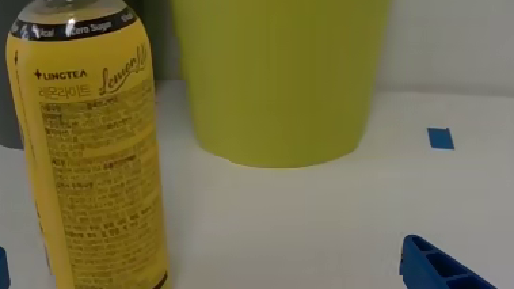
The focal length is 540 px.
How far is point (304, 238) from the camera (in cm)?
34.5
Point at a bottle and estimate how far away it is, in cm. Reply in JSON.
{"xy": [82, 79], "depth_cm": 21.2}
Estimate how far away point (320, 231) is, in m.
0.351
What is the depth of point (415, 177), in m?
0.405
